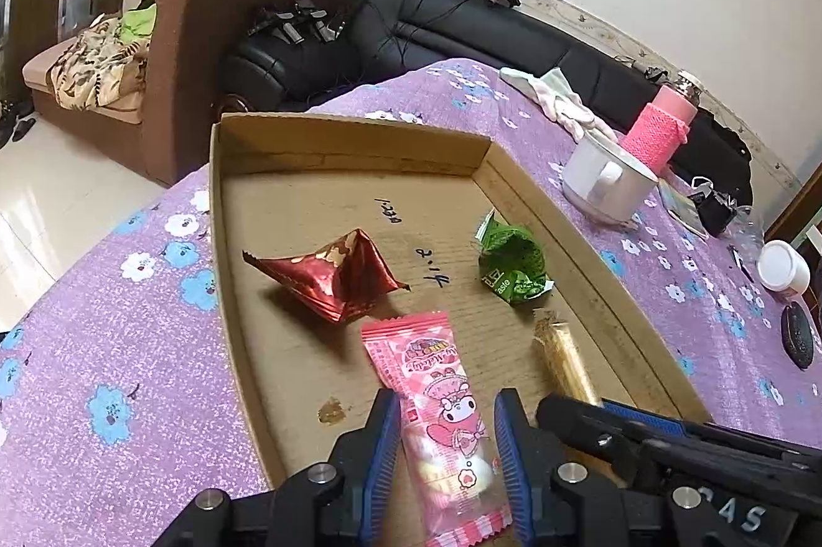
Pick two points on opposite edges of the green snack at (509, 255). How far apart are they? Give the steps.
Physical span ~ 3.5 cm
Endpoints: (479, 266), (538, 245)
Span in the image = sqrt((538 - 479)**2 + (266 - 245)**2) = 63 px
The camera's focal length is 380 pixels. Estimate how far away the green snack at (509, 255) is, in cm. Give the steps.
Distance = focal length * physical span / span in the image = 380 * 3.5 / 63 = 21.1 cm
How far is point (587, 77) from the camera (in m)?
1.20
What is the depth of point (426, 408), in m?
0.14
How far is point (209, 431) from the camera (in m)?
0.12
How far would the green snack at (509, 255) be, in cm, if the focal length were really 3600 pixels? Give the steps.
Distance = focal length * physical span / span in the image = 3600 * 3.5 / 63 = 200.0 cm
